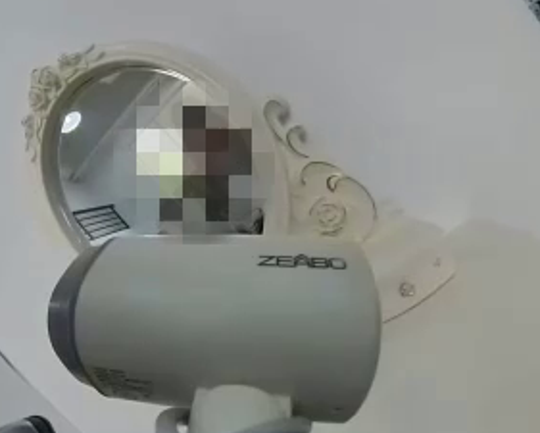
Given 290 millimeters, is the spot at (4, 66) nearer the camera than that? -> no
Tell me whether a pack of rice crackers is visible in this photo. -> No, there is no pack of rice crackers in view.
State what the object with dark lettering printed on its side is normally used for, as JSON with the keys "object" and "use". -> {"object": "hair dryer", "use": "blowing warm air to dry hair"}
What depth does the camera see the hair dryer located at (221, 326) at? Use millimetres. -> 84
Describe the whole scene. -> A grey hair dryer marked ZEABO is in the foreground, partly covering an ornate cream-framed mirror behind it. The frame has carved roses and scrolls, and the background is a plain pale surface. Part of the mirror's reflection is pixelated.
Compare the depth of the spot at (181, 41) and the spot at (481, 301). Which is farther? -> spot at (181, 41)
